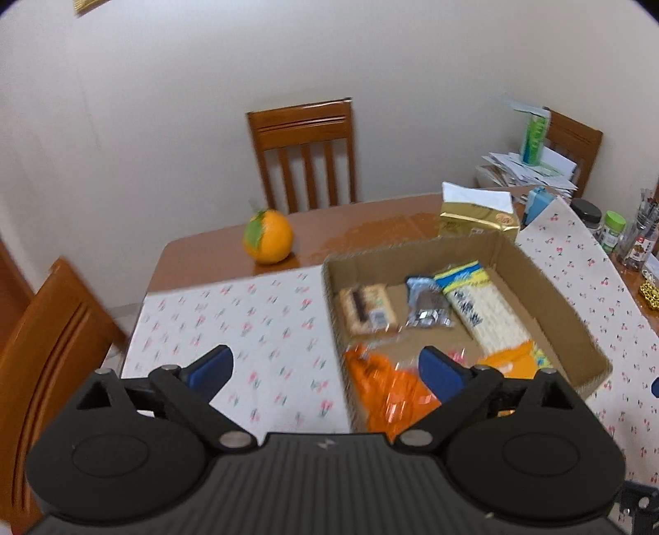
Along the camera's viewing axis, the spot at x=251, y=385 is 31 cm out.
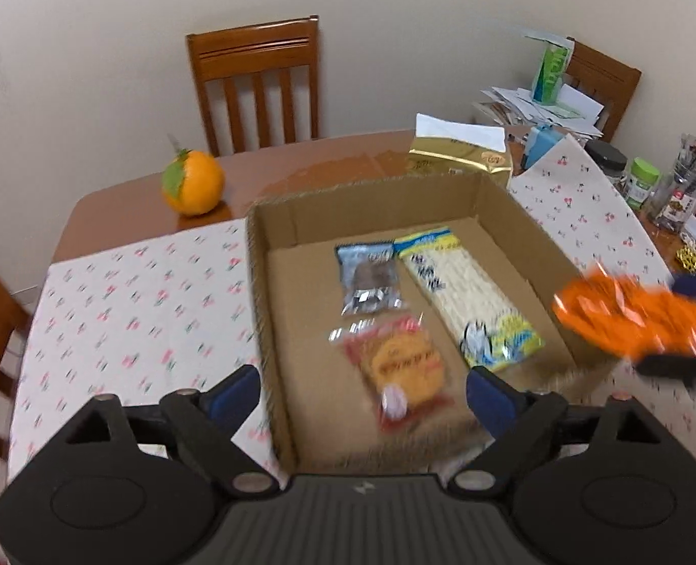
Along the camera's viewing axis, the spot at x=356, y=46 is 103 cm out.
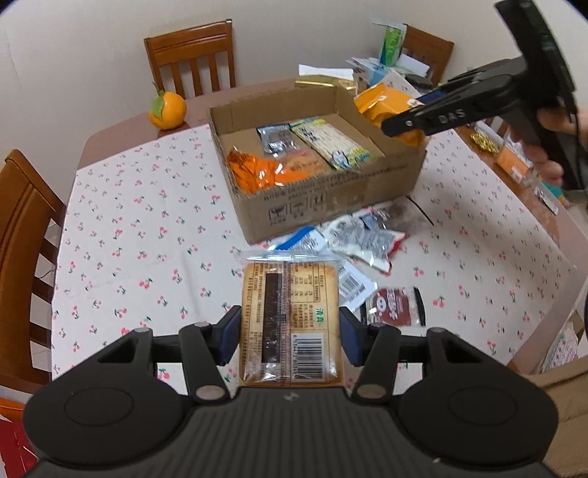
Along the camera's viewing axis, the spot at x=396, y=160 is 30 cm out.
